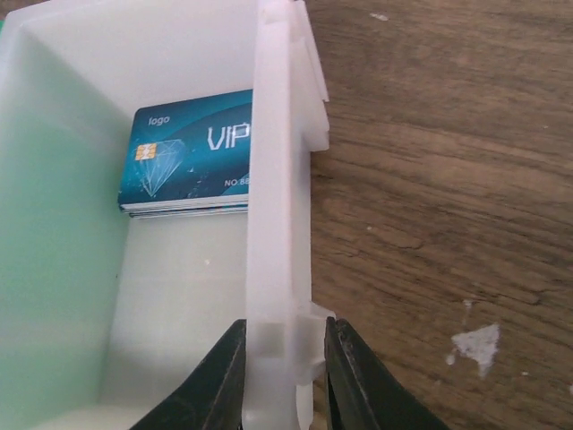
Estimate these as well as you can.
Compare the depth of the spot at (134, 69) and the spot at (384, 417); which is closer to the camera? Answer: The spot at (384, 417).
From this vantage point, how far off is the spot at (544, 28)? A rough figure will do. Answer: 6 inches.
Along the viewing direction, how far away is the spot at (121, 38)? A rough figure will do. Answer: 6 inches.
How far away from the viewer does the spot at (180, 167) sit? A rough figure will do. Answer: 6 inches.
How far from the camera would you say the spot at (420, 158) is? A rough figure will do. Answer: 6 inches.
I want to know how far the spot at (384, 417) is from the spot at (175, 184). A rough figure will do. Answer: 5 inches.
camera to the spot at (175, 184) distance pls
A rough figure will do. Answer: 6 inches.
Could you work out the distance between the spot at (180, 167) and the spot at (420, 158)? A rough figure will do. Answer: 4 inches.
